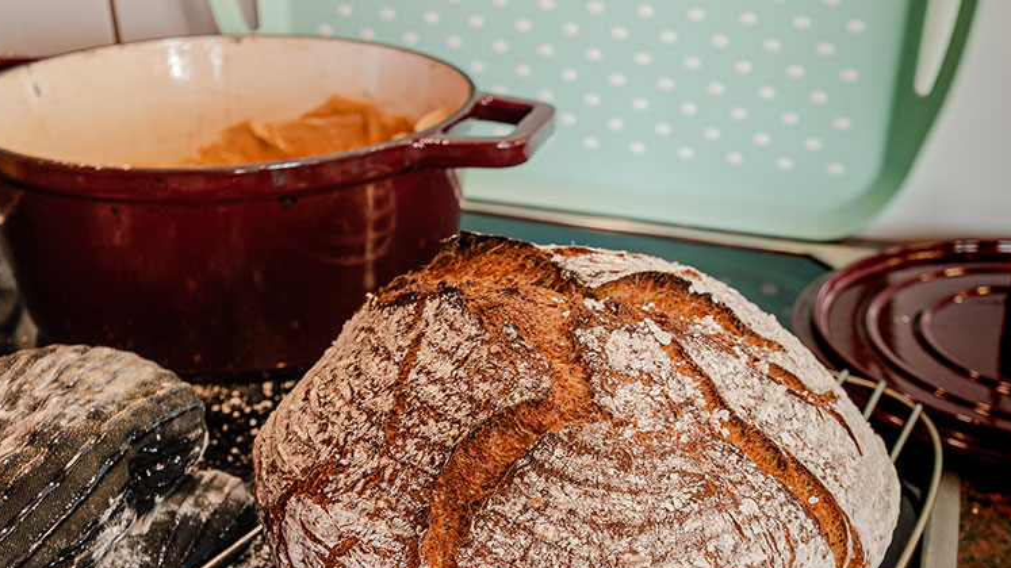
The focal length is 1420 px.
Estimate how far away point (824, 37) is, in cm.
76.7
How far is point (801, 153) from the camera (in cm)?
80.6
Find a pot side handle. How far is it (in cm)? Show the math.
Pixel: (487, 145)
Edges: (416, 156), (552, 115)
Span in pixels = √((552 − 416)² + (156 − 115)²) = 142 px
Actual span ≈ 6.5 cm
Distance = focal length × actual span / span in pixels = 1420 × 6.5 / 142 = 65.0 cm
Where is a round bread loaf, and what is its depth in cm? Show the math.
Pixel: (574, 482)
Edges: (255, 455), (893, 509)
Span in pixels = √((893 − 255)² + (509 − 455)²) = 640 px
Actual span ≈ 22.6 cm
Distance = focal length × actual span / span in pixels = 1420 × 22.6 / 640 = 50.1 cm
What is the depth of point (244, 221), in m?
0.63
